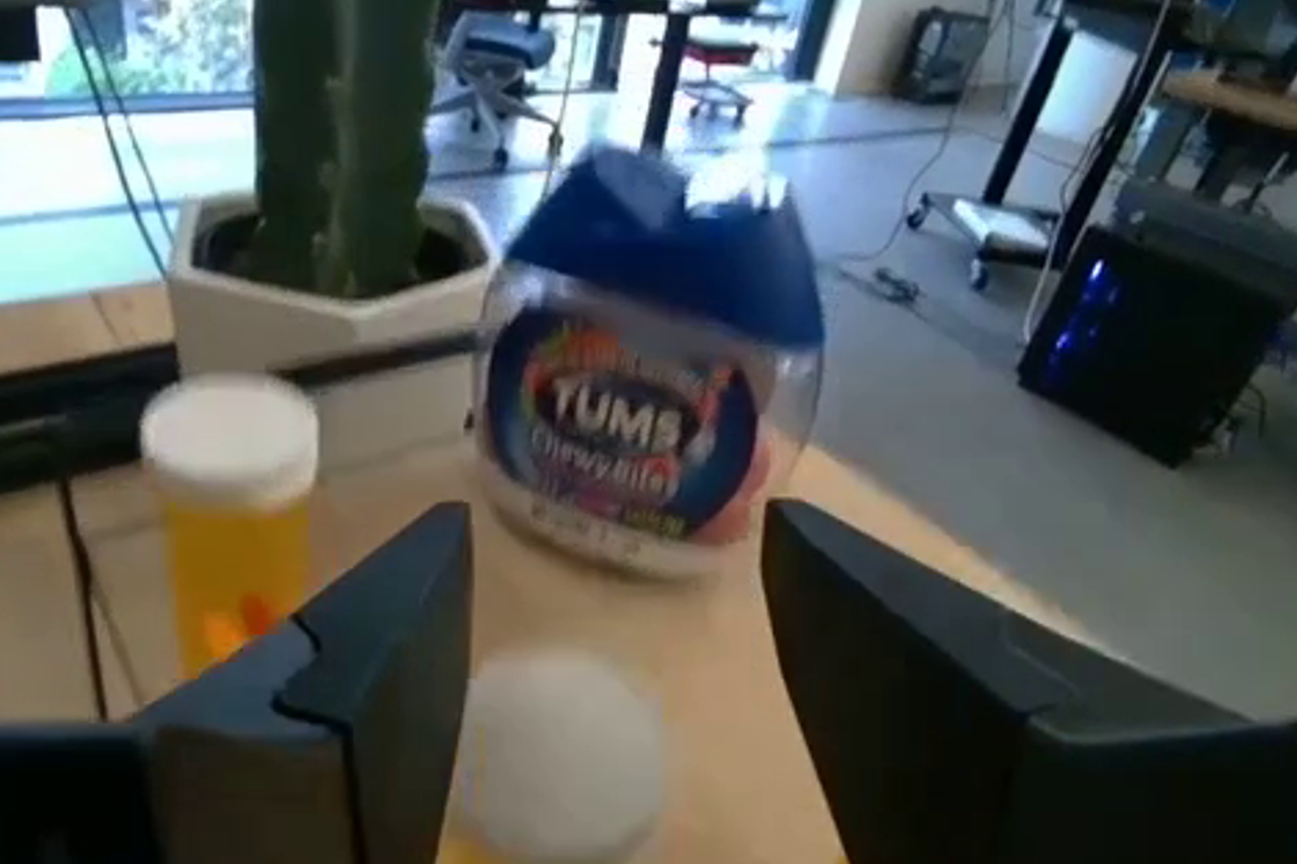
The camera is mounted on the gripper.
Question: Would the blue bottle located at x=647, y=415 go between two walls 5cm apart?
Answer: no

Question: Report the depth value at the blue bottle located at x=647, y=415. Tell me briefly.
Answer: Its depth is about 18.8cm.

